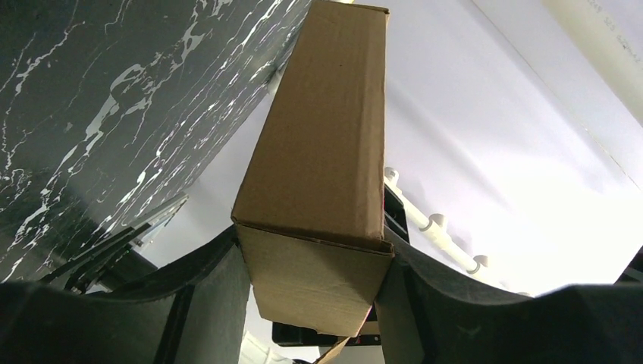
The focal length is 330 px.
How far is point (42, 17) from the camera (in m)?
0.100
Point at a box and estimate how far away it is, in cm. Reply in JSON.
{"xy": [306, 211], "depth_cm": 10.1}
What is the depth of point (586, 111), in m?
0.738
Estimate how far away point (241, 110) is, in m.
0.556
